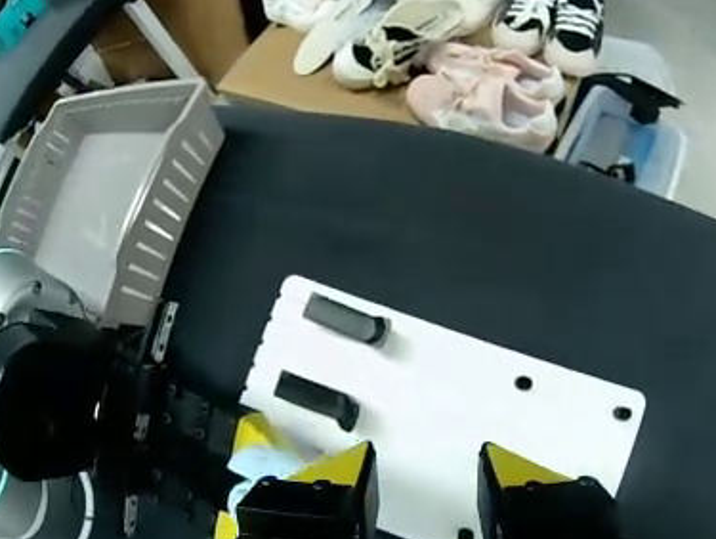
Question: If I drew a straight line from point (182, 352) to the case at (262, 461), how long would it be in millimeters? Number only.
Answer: 236

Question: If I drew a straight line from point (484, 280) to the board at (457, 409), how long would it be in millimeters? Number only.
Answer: 100

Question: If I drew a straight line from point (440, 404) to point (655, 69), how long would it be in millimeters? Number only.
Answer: 1563

